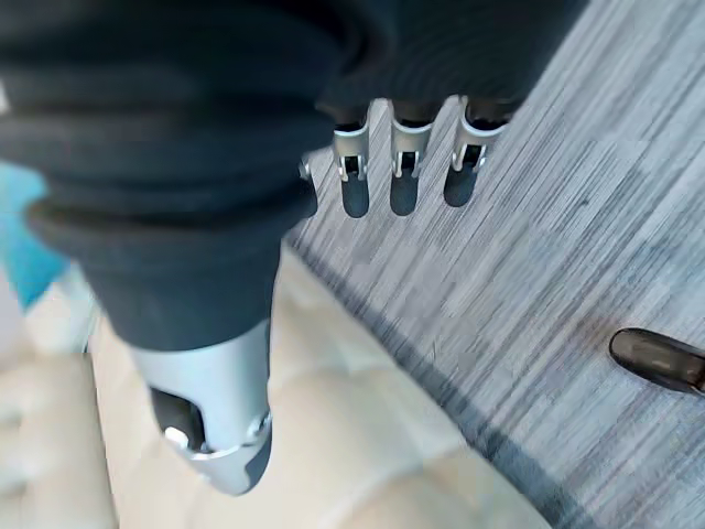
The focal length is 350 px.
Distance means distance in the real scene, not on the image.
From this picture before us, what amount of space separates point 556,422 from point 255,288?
649 millimetres

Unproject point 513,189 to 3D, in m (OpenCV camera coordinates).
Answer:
(0.327, -0.169, 0.646)

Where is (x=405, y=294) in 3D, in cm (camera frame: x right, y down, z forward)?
(15.1, 3.2, 76.1)

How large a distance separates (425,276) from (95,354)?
86.4cm

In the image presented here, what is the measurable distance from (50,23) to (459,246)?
716mm

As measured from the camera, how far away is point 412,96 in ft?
0.242

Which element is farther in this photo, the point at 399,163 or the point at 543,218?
the point at 543,218

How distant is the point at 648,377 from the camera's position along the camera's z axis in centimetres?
48.6

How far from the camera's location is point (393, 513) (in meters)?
0.350

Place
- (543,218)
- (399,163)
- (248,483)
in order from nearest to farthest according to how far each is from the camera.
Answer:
(248,483)
(399,163)
(543,218)

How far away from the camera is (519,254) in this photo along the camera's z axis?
0.622 meters

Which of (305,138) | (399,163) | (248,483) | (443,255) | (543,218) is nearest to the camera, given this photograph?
(305,138)

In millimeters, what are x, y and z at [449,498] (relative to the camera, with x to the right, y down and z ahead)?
(127, 246, 392)

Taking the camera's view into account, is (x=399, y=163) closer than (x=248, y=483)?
No

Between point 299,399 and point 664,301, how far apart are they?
1.735 feet

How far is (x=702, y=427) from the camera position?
0.446 m

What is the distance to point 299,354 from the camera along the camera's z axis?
20.07 inches

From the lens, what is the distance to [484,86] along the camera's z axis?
0.239 feet

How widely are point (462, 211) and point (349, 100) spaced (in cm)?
69.1

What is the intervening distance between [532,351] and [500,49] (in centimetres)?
62.3

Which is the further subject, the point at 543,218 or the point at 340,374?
the point at 543,218

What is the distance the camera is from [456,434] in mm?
541

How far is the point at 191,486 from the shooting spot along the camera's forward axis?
50.8 centimetres
